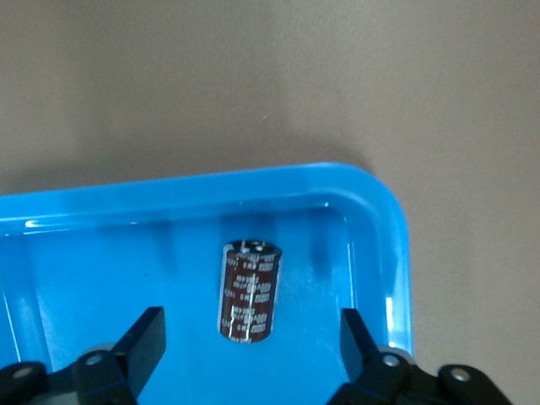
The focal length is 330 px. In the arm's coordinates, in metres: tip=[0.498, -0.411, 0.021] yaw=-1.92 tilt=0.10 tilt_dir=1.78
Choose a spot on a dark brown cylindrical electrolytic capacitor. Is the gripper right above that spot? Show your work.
Dark brown cylindrical electrolytic capacitor: pixel (251, 290)
Spot straight below the gripper: (252, 329)
Gap right in the picture ≈ 0.001 m
Gap up in the picture ≈ 0.022 m
Picture right, in the arm's axes = (cos(yaw), sin(yaw)) = (cos(-1.92), sin(-1.92)) = (-0.342, -0.940)
Picture up, in the arm's axes = (-sin(yaw), cos(yaw)) = (0.940, -0.342)
Move = gap right · picture right + gap up · picture up = 0.001 · (-0.342, -0.940) + 0.022 · (0.940, -0.342) = (0.020, -0.008) m
Target = tip + move = (0.498, -0.411) + (0.020, -0.008) = (0.518, -0.419) m
Length of the move = √(0.020² + (-0.008)²) = 0.022 m
Lined up (within 0.02 m)? 0.022 ≥ 0.02, so no
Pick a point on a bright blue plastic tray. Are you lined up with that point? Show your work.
Bright blue plastic tray: pixel (383, 219)
Spot straight below the gripper: (252, 329)
Gap right in the picture ≈ 0.061 m
Gap up in the picture ≈ 0.056 m
Picture right, in the arm's axes = (cos(yaw), sin(yaw)) = (cos(-1.92), sin(-1.92)) = (-0.342, -0.940)
Picture up, in the arm's axes = (-sin(yaw), cos(yaw)) = (0.940, -0.342)
Move = gap right · picture right + gap up · picture up = 0.061 · (-0.342, -0.940) + 0.056 · (0.940, -0.342) = (0.032, -0.076) m
Target = tip + move = (0.498, -0.411) + (0.032, -0.076) = (0.530, -0.487) m
Length of the move = √(0.032² + (-0.076)²) = 0.082 m
Lined up (within 0.02 m)? 0.082 ≥ 0.02, so no
